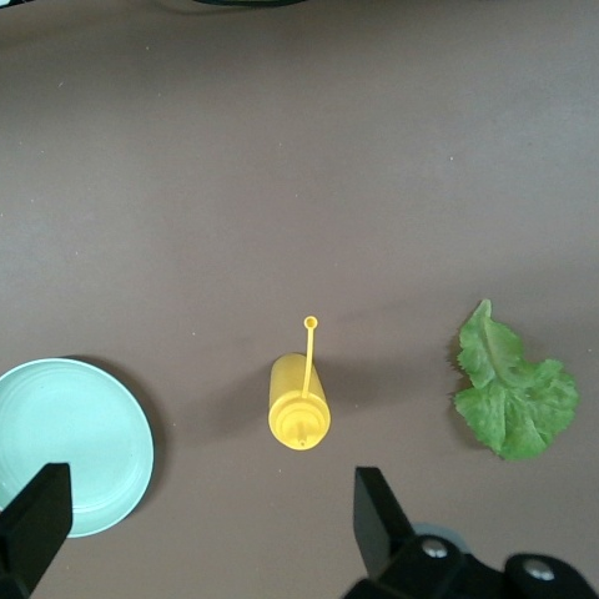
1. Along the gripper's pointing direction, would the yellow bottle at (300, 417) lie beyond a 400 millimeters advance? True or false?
False
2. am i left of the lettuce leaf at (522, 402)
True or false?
True
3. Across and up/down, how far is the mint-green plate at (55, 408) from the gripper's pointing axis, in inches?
Left by 7.8 inches and down by 3.9 inches
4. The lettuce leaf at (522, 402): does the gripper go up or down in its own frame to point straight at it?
Down
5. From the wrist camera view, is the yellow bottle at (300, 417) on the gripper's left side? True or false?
False
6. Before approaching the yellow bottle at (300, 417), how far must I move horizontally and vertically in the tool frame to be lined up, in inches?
Right by 2.0 inches and down by 2.0 inches
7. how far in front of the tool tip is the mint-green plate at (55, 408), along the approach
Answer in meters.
Approximately 0.356 meters
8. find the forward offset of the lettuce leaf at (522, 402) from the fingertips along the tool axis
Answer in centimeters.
Approximately 32.2 centimeters
